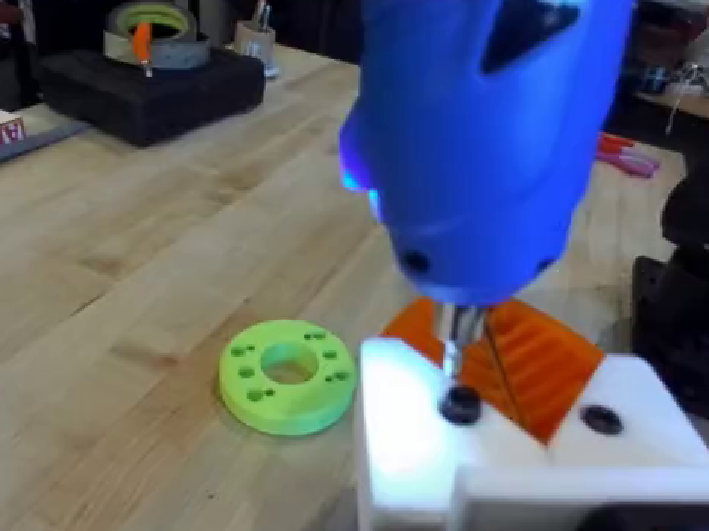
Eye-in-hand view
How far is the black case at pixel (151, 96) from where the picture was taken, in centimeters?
~58.9 centimeters
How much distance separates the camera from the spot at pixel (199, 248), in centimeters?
~47.7 centimeters
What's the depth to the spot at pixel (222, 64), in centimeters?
~70.3 centimeters
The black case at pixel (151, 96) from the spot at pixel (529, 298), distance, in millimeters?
~438 millimeters
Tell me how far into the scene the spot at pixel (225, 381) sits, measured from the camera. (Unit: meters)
~0.337 meters
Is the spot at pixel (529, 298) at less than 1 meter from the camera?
yes
